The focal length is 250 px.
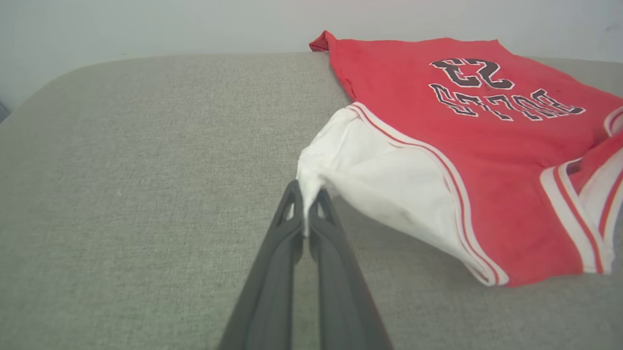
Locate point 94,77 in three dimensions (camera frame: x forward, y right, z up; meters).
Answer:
(0.311, -0.280, 0.126)

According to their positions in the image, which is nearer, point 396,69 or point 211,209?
point 211,209

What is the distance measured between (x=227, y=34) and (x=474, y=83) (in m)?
0.44

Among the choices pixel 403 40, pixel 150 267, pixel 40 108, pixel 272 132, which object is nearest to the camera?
pixel 150 267

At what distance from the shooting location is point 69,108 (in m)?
0.26

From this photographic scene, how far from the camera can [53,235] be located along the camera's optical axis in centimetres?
16.5

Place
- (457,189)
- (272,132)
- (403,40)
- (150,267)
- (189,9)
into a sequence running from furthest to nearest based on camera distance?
(403,40)
(189,9)
(272,132)
(457,189)
(150,267)

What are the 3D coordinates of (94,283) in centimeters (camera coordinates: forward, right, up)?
(14.7, -13.1, -6.5)

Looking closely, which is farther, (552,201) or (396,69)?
(396,69)

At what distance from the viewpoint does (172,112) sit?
249 millimetres

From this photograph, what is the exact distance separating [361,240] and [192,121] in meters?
0.19

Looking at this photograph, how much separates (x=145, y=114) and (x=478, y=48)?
466 mm

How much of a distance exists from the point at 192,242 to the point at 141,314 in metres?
0.05

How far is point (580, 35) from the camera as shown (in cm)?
53.8

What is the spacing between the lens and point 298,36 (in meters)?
0.50

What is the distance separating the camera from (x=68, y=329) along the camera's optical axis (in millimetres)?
133

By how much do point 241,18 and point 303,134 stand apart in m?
0.38

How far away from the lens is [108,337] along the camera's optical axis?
13.1 cm

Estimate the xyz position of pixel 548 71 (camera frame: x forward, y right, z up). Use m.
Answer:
(0.332, 0.337, 0.148)

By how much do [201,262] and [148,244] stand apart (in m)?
0.04

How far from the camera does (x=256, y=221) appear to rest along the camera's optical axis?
173 millimetres

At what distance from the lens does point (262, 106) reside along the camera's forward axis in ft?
0.84
